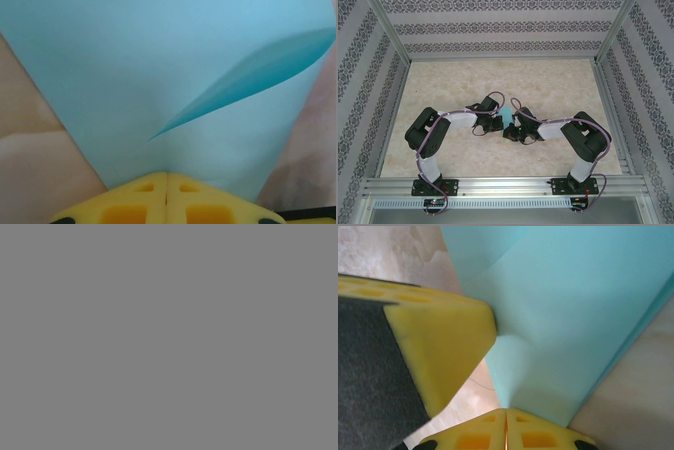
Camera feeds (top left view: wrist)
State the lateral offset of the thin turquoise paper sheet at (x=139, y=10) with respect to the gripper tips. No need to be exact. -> 7 millimeters to the left.
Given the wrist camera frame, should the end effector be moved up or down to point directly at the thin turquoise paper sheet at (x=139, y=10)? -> Up.
